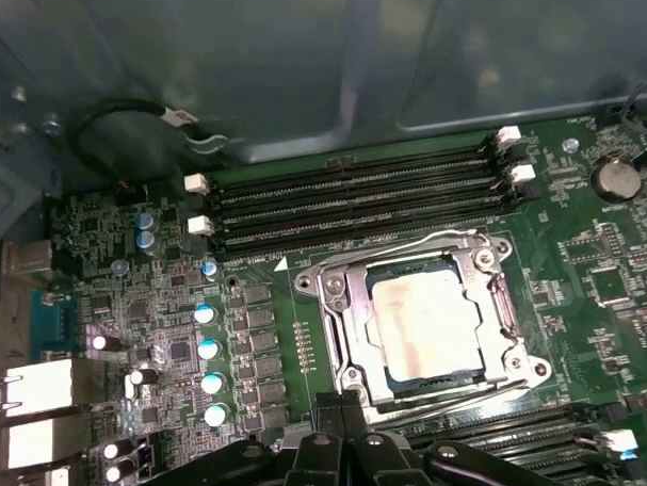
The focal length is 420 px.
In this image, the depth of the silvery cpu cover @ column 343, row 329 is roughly 181 millimeters.
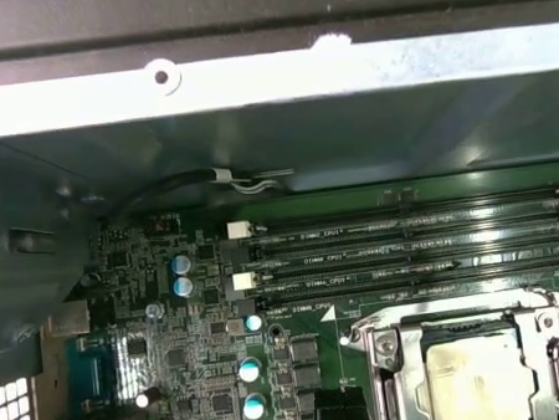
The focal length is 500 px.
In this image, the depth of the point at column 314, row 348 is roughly 200 millimeters.
